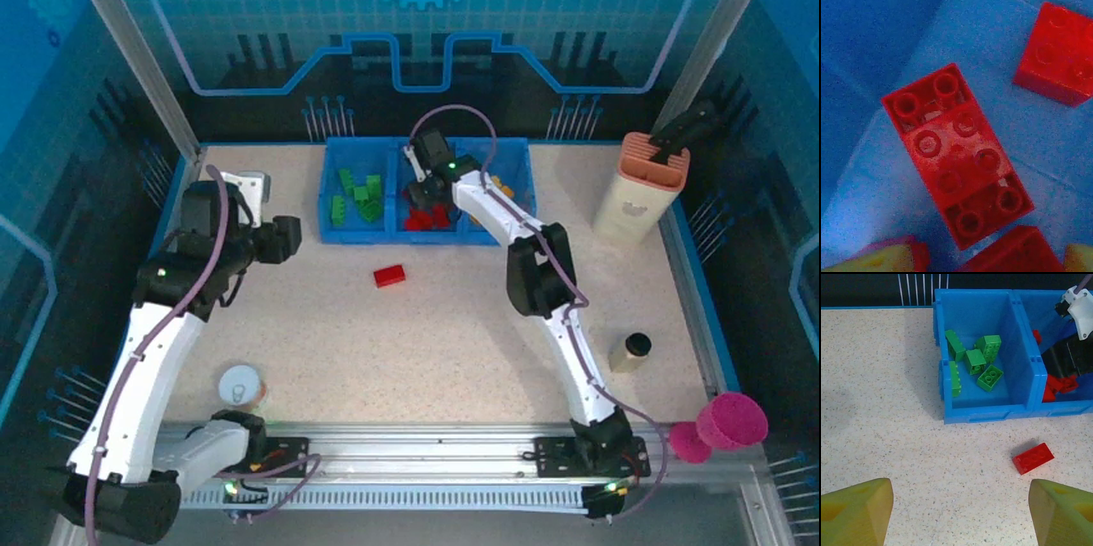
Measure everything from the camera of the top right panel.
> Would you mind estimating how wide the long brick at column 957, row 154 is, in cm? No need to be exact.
3 cm
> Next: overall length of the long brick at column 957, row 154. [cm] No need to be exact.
6 cm
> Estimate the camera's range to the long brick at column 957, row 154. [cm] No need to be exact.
12 cm
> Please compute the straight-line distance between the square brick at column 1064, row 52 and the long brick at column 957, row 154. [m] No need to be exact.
0.06 m
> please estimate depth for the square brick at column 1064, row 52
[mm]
135 mm
